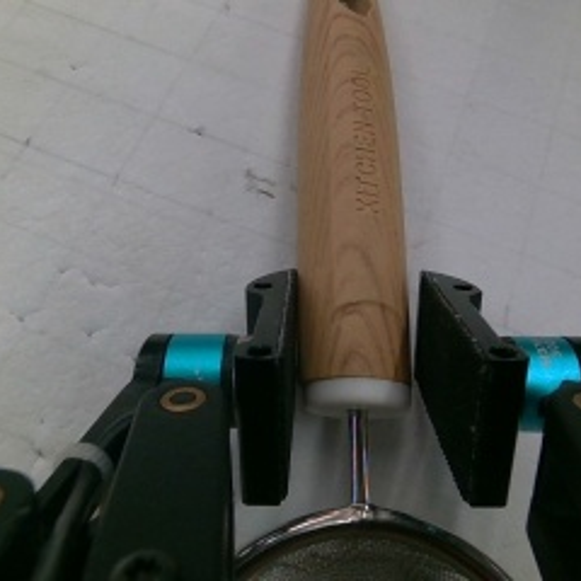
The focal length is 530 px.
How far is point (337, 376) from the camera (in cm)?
8.0
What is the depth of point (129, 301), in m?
0.112
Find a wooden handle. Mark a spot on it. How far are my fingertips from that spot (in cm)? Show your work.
Where the fingertips would meet: at (352, 325), depth ≈ 11.4 cm
Wooden handle: at (354, 344), depth ≈ 8.1 cm
Forward = object depth - fingertip depth = 8.1 - 11.4 = -3.3 cm
Right of the fingertips ≈ -0.2 cm
Down from the fingertips ≈ 0.1 cm
Straight-line distance = sqrt(forward^2 + right^2 + down^2) = sqrt((-3.3)^2 + (-0.2)^2 + 0.1^2) = 3.3 cm
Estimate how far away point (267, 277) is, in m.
0.094
